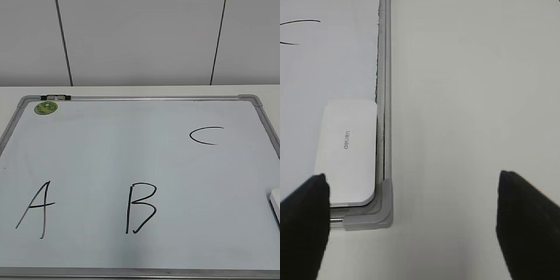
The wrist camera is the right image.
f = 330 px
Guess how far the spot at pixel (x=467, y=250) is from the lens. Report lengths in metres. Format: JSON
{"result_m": 0.329}

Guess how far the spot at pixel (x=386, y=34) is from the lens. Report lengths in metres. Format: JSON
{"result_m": 0.504}

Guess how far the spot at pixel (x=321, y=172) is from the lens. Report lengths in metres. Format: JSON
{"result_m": 0.334}

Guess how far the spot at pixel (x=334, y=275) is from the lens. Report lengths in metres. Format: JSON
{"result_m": 0.313}

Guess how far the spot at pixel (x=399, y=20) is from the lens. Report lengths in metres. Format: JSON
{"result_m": 0.533}

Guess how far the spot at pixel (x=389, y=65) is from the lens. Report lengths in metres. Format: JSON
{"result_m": 0.466}

